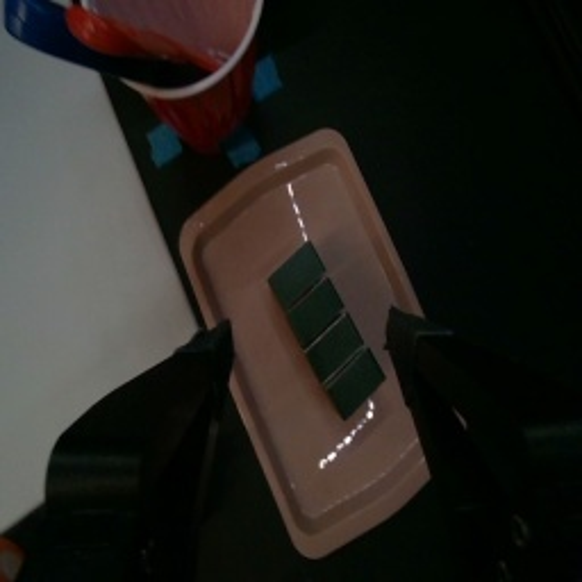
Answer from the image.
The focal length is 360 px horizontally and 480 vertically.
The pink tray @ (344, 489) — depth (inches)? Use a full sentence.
The distance from the camera to the pink tray @ (344, 489) is 10.6 inches.

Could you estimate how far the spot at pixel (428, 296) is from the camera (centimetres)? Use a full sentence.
The distance between the lens and the spot at pixel (428, 296) is 29.1 centimetres.

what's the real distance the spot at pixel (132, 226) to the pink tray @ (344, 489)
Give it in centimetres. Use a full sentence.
The vector from the spot at pixel (132, 226) to the pink tray @ (344, 489) has a length of 23.1 centimetres.

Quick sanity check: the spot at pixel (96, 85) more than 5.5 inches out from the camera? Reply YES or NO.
YES

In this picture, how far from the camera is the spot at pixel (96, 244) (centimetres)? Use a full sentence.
The spot at pixel (96, 244) lies at roughly 28.9 centimetres from the camera.

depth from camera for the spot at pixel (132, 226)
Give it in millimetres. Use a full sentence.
The camera is separated from the spot at pixel (132, 226) by 292 millimetres.

